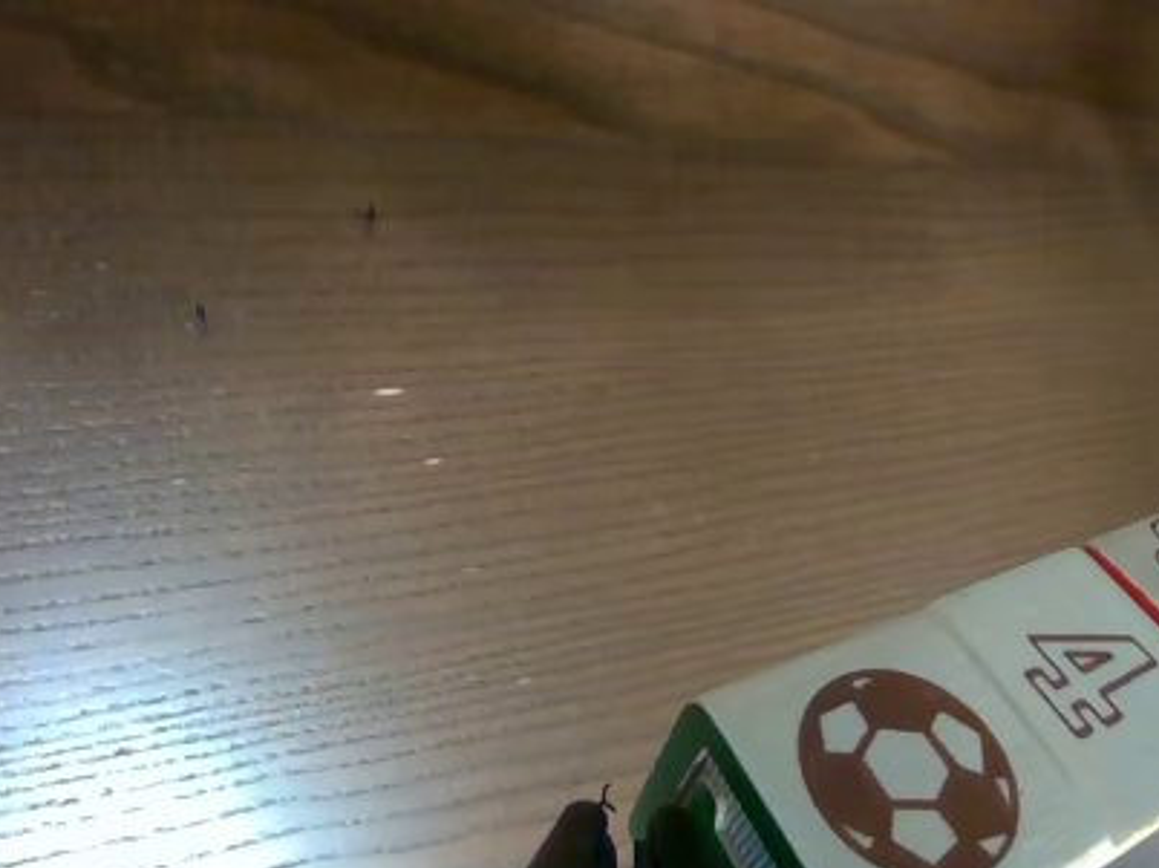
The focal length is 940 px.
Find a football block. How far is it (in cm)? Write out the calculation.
Position in the image: (952, 759)
Edges: (978, 585), (1144, 838)
Size in the image = √((1144 − 978)² + (838 − 585)²) = 303 px
True size ≈ 2.9 cm
Distance from the camera = focal length × true size ÷ size in the image = 940 × 2.9 ÷ 303 = 9.0 cm
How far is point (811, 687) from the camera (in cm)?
8.8
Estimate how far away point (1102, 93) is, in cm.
28.4
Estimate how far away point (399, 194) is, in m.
0.189
